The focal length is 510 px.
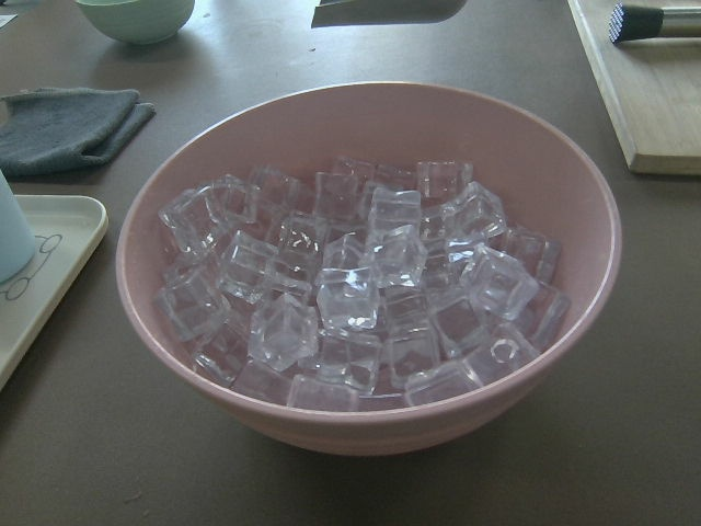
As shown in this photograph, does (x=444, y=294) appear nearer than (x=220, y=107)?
Yes

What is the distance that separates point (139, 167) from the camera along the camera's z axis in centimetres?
41.5

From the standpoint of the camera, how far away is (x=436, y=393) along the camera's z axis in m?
0.198

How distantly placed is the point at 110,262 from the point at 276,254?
0.507 feet

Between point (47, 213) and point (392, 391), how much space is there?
0.307 metres

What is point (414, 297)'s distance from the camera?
233 mm

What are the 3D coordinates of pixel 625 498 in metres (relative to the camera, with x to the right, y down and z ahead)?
(0.116, 0.098, 0.213)

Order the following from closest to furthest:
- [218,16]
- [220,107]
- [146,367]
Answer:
[146,367] < [220,107] < [218,16]

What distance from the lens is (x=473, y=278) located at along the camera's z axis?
0.225 m

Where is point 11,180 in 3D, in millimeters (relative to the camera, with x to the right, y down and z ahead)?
(-280, -71, 419)

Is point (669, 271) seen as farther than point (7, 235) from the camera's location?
No

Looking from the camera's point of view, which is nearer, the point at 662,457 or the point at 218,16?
the point at 662,457

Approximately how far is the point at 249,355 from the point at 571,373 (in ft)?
0.523

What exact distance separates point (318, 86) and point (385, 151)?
0.741 feet

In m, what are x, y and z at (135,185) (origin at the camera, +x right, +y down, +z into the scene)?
(-0.168, -0.063, 0.397)

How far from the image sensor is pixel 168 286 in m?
0.216

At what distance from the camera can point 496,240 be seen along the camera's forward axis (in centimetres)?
24.9

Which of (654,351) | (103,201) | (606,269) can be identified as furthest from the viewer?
(103,201)

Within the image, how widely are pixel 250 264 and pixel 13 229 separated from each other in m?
0.191

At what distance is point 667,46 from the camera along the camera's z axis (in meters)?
0.447

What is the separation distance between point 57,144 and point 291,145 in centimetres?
26.4

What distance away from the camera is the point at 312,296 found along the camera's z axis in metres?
0.240

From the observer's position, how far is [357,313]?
0.742 ft
